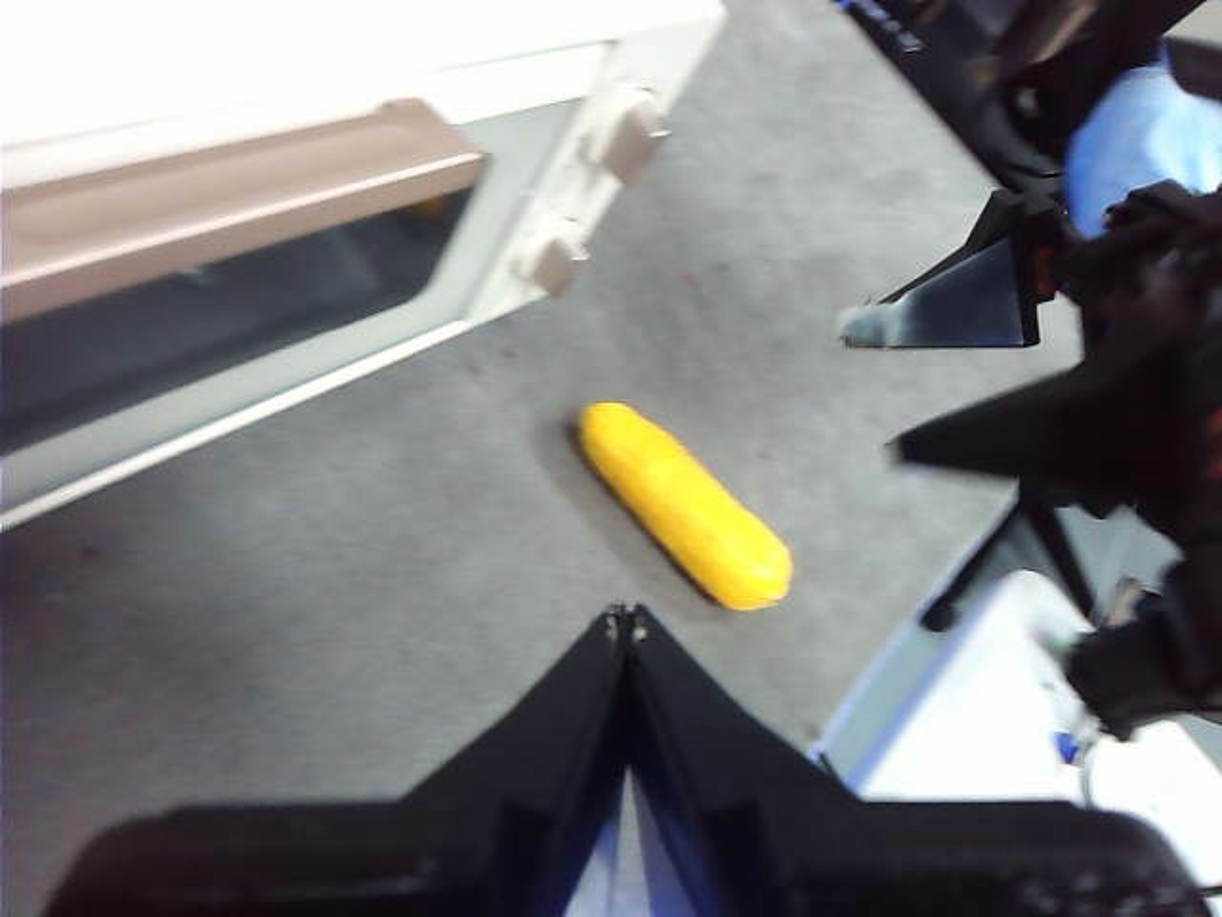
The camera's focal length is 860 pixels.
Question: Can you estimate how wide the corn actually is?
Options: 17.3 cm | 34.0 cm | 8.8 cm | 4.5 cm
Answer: 4.5 cm

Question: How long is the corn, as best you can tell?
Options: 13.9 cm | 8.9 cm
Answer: 13.9 cm

